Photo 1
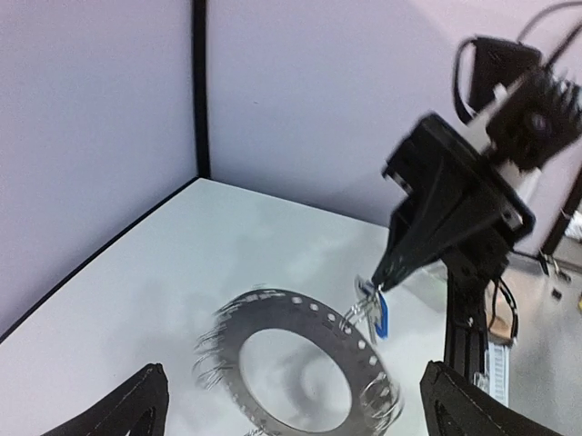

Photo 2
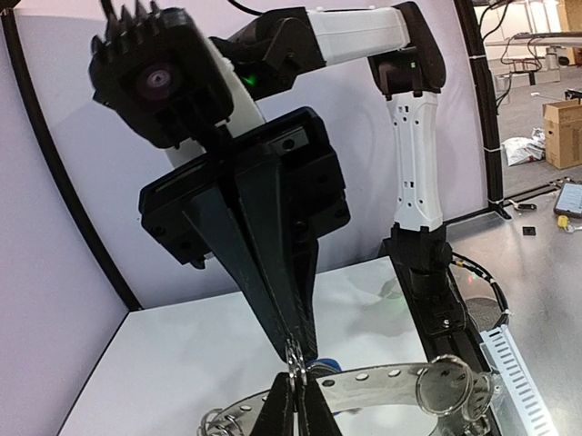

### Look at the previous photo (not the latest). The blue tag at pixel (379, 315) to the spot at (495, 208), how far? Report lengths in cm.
I'd say 8.7 cm.

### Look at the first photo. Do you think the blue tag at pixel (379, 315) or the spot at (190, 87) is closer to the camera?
The blue tag at pixel (379, 315) is closest.

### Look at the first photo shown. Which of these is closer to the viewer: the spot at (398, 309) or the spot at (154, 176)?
The spot at (398, 309), it seems.

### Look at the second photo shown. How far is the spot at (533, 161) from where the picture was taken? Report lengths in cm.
227.0 cm.

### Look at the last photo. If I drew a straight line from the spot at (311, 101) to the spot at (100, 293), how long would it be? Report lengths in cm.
Just about 71.9 cm.

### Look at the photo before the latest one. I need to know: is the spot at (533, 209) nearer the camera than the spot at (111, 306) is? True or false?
false

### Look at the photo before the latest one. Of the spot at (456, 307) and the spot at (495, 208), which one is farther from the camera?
It's the spot at (456, 307).

